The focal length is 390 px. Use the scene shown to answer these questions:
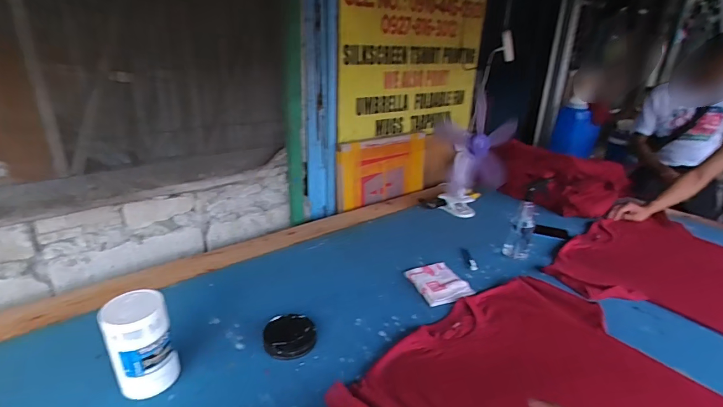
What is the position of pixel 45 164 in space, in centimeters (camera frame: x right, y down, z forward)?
(-81.7, -10.1, 100.0)

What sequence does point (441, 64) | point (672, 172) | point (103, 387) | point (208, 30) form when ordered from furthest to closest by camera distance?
point (672, 172) → point (441, 64) → point (208, 30) → point (103, 387)

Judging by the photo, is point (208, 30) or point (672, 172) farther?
point (672, 172)

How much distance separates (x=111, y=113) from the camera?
42.67 inches

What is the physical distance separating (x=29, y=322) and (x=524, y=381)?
105.5 centimetres

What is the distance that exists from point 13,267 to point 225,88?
0.733 meters

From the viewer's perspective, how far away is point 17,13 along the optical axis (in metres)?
0.876

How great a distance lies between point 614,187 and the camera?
1442mm

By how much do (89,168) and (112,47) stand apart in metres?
0.337

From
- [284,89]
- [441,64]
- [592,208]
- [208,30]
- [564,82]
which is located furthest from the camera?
[564,82]

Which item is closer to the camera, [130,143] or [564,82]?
[130,143]

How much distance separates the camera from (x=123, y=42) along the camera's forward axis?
1.058 m

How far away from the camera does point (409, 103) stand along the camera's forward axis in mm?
1620

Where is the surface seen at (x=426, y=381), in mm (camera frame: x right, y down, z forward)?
(122, 333, 725)

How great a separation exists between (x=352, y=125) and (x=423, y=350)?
918mm

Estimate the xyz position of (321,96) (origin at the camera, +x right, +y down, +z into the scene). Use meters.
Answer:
(-0.142, -0.384, 1.388)

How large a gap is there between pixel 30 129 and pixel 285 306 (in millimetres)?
772

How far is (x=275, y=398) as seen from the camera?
27.43 inches

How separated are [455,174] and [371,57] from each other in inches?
20.95

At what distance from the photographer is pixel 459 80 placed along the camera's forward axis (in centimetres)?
175.2

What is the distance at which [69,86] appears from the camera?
1.013 meters

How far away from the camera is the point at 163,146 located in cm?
120.9
